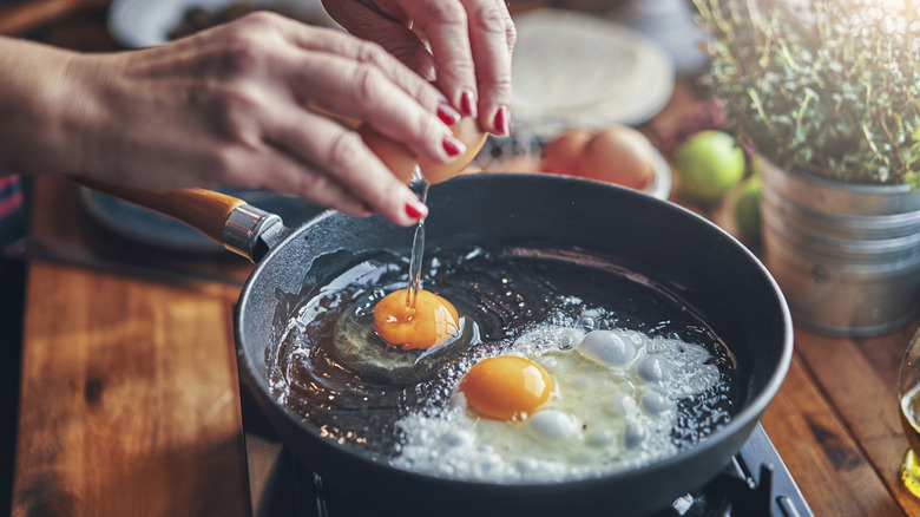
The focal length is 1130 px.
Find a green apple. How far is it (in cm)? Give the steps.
Pixel: (709, 165)
Edges: (689, 200), (728, 133)
Span in pixels = sqrt((728 - 689)^2 + (200 - 133)^2) = 78 px
Actual span: about 5.8 cm
Distance = focal length * actual span / span in pixels = 1130 * 5.8 / 78 = 84.0 cm
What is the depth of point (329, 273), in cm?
65.0
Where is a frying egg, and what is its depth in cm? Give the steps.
Pixel: (573, 412)
Edges: (399, 447), (717, 370)
Span in pixels = sqrt((717 - 399)^2 + (447 - 370)^2) = 327 px
Actual span: about 16.2 cm
Distance = focal length * actual span / span in pixels = 1130 * 16.2 / 327 = 56.0 cm
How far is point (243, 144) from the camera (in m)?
0.471
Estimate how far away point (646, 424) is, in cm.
54.8
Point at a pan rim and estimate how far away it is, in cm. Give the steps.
Pixel: (598, 479)
Edges: (240, 361), (792, 357)
Span in pixels = sqrt((792 - 240)^2 + (361 - 357)^2) = 552 px
Actual span: about 23.9 cm
Distance = focal length * actual span / span in pixels = 1130 * 23.9 / 552 = 48.9 cm
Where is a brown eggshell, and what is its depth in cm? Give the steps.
Pixel: (427, 167)
Edges: (375, 154), (481, 149)
Span in pixels = sqrt((481 - 375)^2 + (154 - 149)^2) = 106 px
Actual span: about 5.0 cm
Distance = focal length * actual span / span in pixels = 1130 * 5.0 / 106 = 53.3 cm
